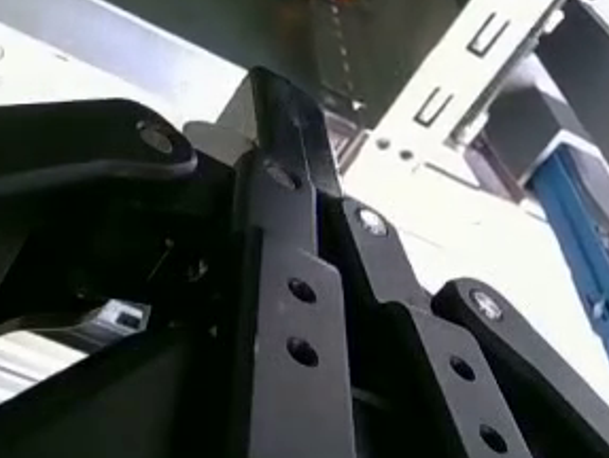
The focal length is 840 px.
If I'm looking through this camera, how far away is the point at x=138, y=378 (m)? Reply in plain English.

Judging by eye, the point at x=138, y=378 is 0.080 m from the camera.

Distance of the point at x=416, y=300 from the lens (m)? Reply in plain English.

Seen from the camera, the point at x=416, y=300 lies at a depth of 0.113 m.

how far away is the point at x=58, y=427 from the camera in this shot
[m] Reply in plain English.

The distance between the lens and the point at x=58, y=427 is 0.070 m.

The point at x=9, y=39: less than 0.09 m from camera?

No.

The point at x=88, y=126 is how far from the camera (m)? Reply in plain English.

Along the camera's viewing axis, the point at x=88, y=126 is 0.102 m out.

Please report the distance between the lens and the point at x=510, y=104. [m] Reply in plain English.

The camera's distance to the point at x=510, y=104 comes out to 0.397 m.

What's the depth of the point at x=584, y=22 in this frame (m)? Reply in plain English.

From where the picture was taken, the point at x=584, y=22 is about 0.352 m away.

